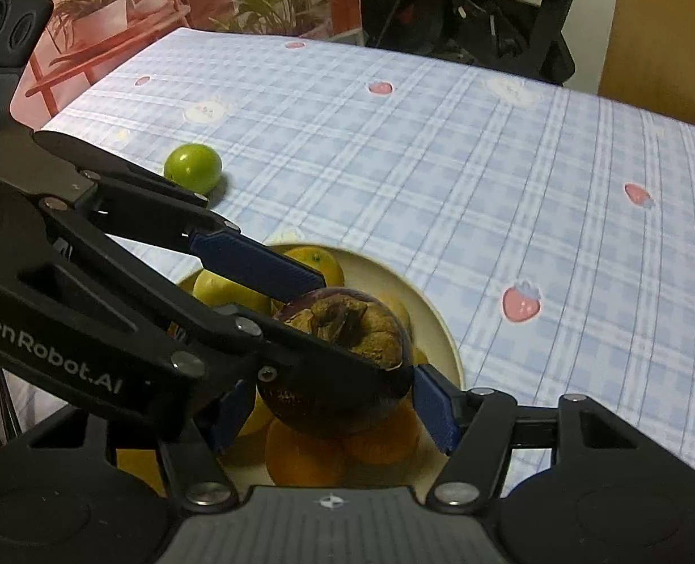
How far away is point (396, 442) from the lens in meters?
0.162

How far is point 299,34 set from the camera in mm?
1018

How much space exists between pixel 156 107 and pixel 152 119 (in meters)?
0.028

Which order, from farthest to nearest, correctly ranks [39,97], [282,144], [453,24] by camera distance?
1. [453,24]
2. [39,97]
3. [282,144]

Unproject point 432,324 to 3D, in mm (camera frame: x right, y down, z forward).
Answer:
(40, 20, 196)

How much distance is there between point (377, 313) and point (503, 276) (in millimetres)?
142

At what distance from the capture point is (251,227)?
29.0 cm

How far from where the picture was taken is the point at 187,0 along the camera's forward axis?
0.788 metres

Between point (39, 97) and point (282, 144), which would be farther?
point (39, 97)

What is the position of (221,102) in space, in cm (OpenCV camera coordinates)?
(-13.0, -18.6, 40.0)

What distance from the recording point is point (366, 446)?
16.1cm

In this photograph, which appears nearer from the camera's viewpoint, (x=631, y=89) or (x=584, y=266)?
(x=584, y=266)

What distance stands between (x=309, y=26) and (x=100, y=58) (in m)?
0.570

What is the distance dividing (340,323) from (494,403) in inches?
2.08

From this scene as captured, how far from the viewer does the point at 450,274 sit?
24.9 centimetres

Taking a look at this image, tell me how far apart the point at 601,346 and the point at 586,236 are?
0.083 metres

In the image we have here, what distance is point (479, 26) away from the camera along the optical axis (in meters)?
0.831

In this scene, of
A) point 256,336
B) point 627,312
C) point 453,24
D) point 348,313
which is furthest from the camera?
point 453,24

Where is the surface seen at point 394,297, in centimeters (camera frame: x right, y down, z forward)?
(2.4, 0.8, 21.8)

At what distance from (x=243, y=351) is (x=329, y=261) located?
0.412 feet

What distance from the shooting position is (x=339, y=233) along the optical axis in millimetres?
277

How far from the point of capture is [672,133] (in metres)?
0.315

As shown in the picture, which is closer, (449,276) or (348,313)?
(348,313)
